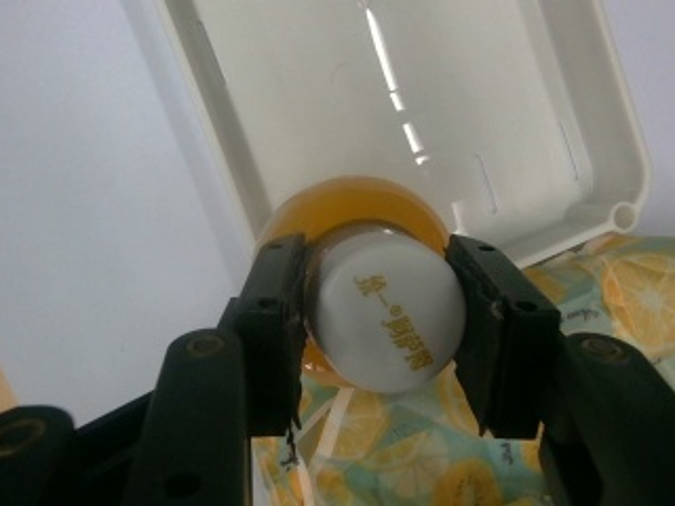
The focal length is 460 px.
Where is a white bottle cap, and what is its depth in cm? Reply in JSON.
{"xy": [384, 302], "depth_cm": 8.6}
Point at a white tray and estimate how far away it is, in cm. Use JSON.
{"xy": [325, 79], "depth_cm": 24.6}
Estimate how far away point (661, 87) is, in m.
0.28
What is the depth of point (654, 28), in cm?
27.2
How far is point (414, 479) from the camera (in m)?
0.26
